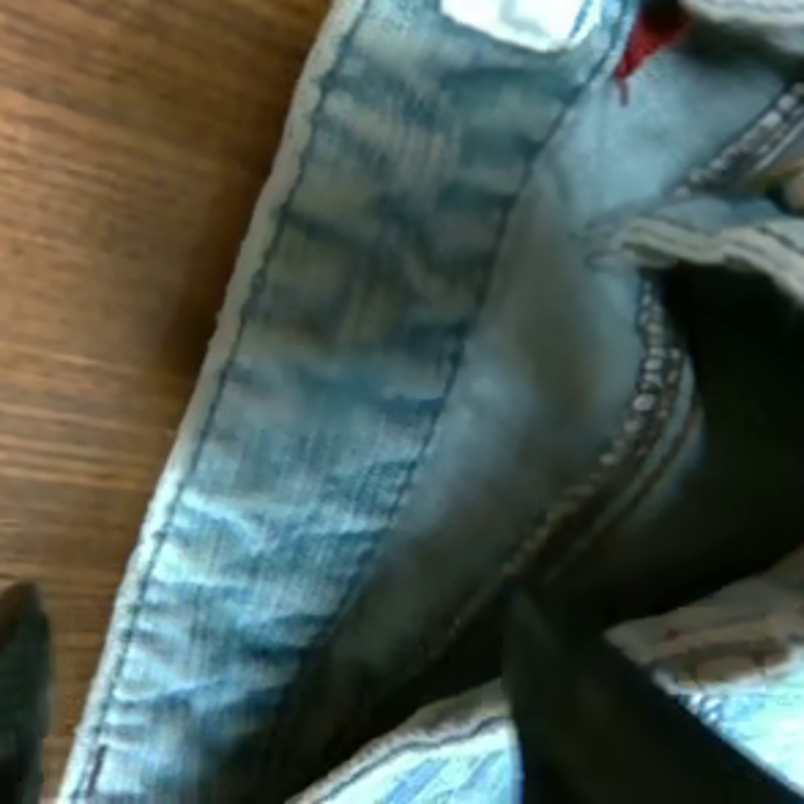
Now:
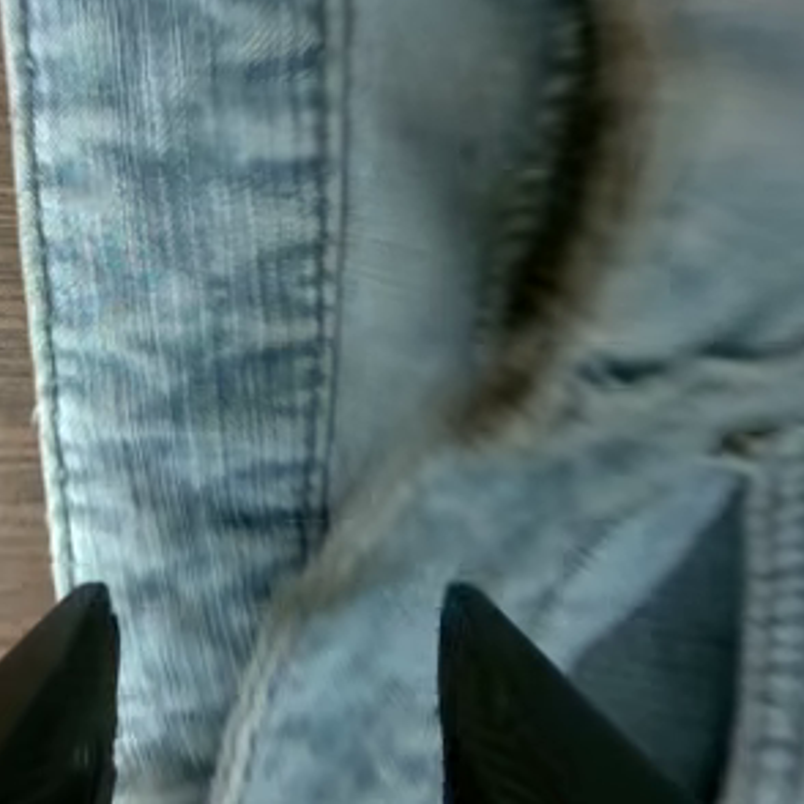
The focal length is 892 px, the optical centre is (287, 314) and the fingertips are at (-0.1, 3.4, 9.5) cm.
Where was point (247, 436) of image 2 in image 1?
[301, 593]
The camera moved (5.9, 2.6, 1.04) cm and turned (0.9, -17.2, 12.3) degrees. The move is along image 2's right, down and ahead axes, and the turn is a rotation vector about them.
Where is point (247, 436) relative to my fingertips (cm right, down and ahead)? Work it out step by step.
In image 1: (301, 593)
Lens distortion: small
With the camera's turn undone = (301, 593) rotated by (-0.9, 17.2, -12.3) degrees = (644, 586)
Parallax in x = 644 - 247 = 397 px
Pixels from centre = 644 - 287 = 357 px
Depth = (focal length * move right - pixels from centre * move ahead) / parallax = (892 * 5.9 - 357 * 1.04) / 397 = (5262.8 - 371.28) / 397 = 4891.52 / 397 = 12.3 cm
Right of the camera = (x - centre x) * depth / focal length = (247 - 287) * 12.3 / 892 = -0.6 cm
Down from the camera = (y - centre y) * depth / focal length = (436 - 314) * 12.3 / 892 = 1.7 cm
Offset = (right, down, depth) - fingertips = (-0.6, 1.7, 12.3) - (-0.1, 3.4, 9.5) = (-0.5, -1.7, 2.8) cm
If I closed now, would that point be between the fingertips? no
